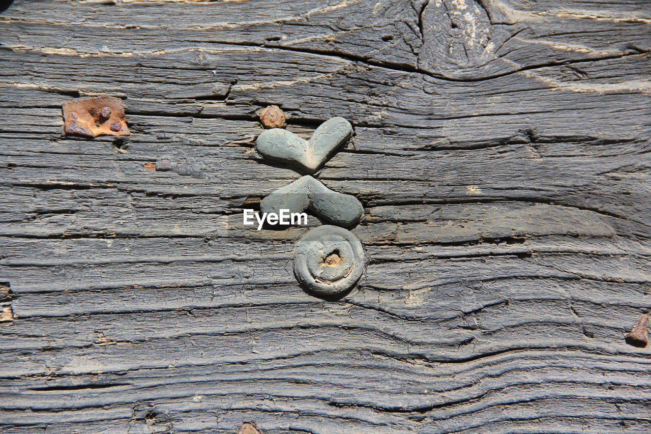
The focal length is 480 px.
Query: From where this photo was taken, how far away is the rusty metal fragment at (95, 116) in inches? Roughly is fine.
Result: approximately 8 inches
Query: For the log: distance between the rusty metal fragment at (95, 116) and the circular nail head at (329, 260) in inches? Roughly is fine.
Result: approximately 4 inches
Query: how far away is the spot at (23, 320) from the camera in this shot
Answer in inches. Roughly is fine.
Result: approximately 7 inches
Query: Distance of the circular nail head from camera < 3 inches? (yes/no)
Result: no
Query: Along the viewing direction, how far away is the spot at (184, 261) in inches? Roughly is fine.
Result: approximately 8 inches
Query: does the camera sit more than 4 inches from the spot at (544, 256)
(yes/no)
Result: yes
Query: Depth reading at the spot at (66, 19) in inches? Roughly is fine.
Result: approximately 8 inches
